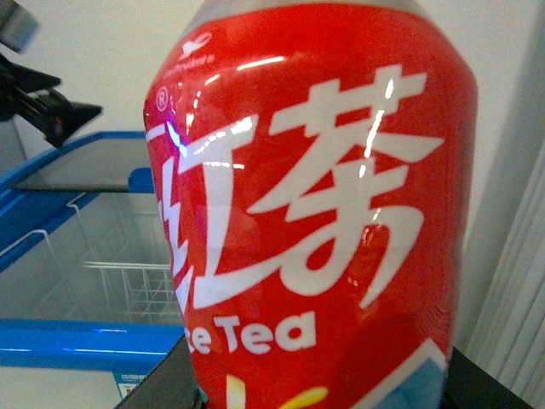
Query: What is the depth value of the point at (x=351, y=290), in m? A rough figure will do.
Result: 0.06 m.
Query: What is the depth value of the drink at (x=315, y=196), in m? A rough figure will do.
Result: 0.06 m.
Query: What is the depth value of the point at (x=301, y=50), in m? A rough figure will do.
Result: 0.06 m.
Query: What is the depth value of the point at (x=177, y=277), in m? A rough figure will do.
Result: 0.07 m.
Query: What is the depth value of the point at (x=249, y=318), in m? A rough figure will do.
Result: 0.06 m.
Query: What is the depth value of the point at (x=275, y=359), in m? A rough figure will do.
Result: 0.06 m.
